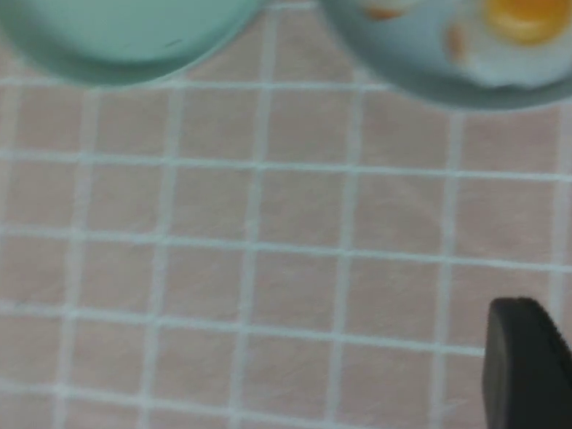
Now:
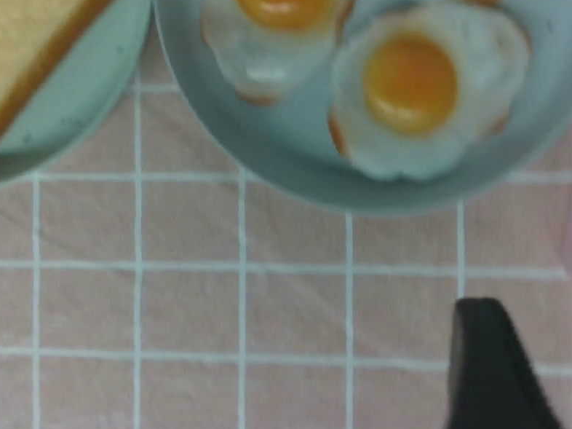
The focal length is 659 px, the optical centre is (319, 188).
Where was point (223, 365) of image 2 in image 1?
[327, 259]
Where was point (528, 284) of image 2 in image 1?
out of view
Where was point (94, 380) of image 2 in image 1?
[210, 268]
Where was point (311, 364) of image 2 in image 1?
[413, 263]
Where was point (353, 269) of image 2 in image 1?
[457, 173]
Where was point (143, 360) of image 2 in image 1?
[255, 251]
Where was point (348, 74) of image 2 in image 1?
out of view
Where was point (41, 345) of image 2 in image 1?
[166, 235]
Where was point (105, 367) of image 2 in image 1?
[221, 256]
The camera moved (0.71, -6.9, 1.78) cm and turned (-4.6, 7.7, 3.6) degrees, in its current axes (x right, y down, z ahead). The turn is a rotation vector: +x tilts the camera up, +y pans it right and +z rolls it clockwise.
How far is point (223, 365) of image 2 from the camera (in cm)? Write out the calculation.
In image 1: (327, 259)
Lens distortion: small
Corrected for the turn = (327, 259) rotated by (4.6, -7.7, -3.6) degrees = (241, 208)
Shift in y = 208 − 365 = -157 px
Pixels from centre = 208 − 188 = 20 px
Depth = (focal length × move down − pixels from centre × move ahead) / shift = (659 × (-6.9) − 20 × 1.78) / (-157) = (-4547.1 − 35.6) / (-157) = -4582.7 / (-157) = 29.2 cm
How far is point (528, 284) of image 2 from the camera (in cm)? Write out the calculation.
In image 1: out of view, so can't triangulate
Depth ≈ 27.9 cm
